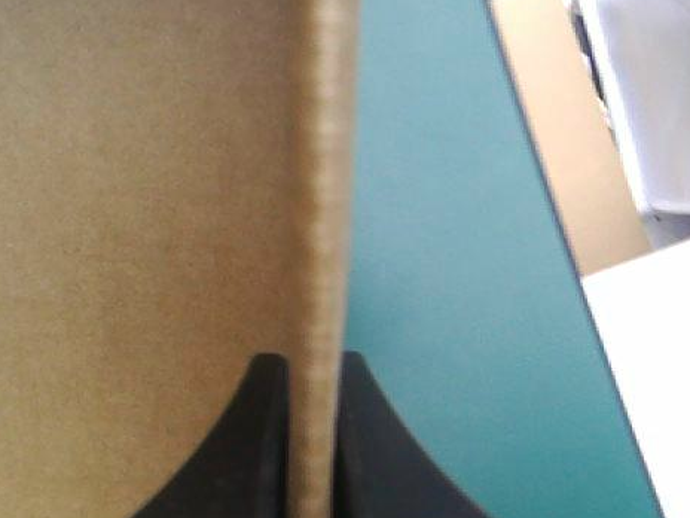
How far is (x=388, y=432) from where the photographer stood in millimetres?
95

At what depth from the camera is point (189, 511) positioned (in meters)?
0.08

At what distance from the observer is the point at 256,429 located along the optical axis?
0.307 feet

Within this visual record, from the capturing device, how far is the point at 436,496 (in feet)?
0.27
